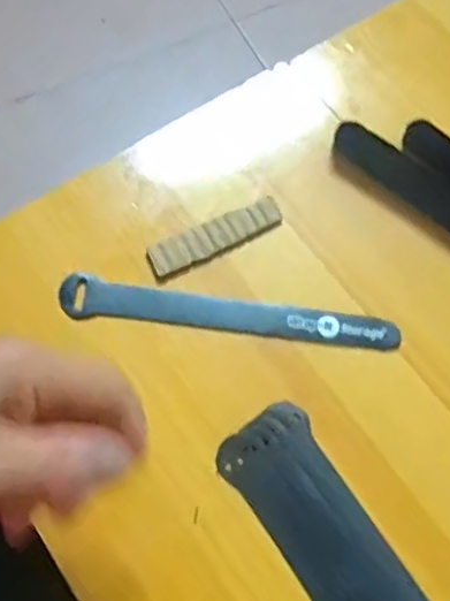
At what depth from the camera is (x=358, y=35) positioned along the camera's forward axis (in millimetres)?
484

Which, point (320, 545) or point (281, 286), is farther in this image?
point (281, 286)

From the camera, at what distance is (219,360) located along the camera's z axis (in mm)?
381

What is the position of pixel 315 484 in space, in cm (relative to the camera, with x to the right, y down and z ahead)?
(4.9, 9.8, 36.1)

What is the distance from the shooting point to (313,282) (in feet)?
1.36

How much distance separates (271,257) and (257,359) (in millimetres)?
69

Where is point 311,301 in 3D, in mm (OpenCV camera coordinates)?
(53, 0, 412)

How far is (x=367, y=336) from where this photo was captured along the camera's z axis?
15.39 inches

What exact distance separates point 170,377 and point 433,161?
0.22 meters

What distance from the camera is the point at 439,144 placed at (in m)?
0.44

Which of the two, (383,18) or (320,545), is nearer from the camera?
(320,545)

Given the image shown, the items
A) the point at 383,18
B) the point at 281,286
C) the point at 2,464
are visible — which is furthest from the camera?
the point at 383,18

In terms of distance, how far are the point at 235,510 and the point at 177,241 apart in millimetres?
159

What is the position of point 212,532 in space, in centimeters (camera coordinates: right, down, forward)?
(-0.7, 12.0, 34.8)

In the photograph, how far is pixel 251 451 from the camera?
1.187ft

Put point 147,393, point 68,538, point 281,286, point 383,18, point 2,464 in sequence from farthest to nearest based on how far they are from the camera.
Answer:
point 383,18 → point 281,286 → point 147,393 → point 68,538 → point 2,464

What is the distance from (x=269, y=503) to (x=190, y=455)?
49 mm

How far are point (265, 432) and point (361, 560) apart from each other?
0.08 metres

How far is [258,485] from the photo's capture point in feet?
1.18

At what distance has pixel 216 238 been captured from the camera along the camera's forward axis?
404 mm

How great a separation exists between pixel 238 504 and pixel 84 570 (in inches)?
3.33

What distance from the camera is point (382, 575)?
345mm

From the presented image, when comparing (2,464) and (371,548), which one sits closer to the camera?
(2,464)
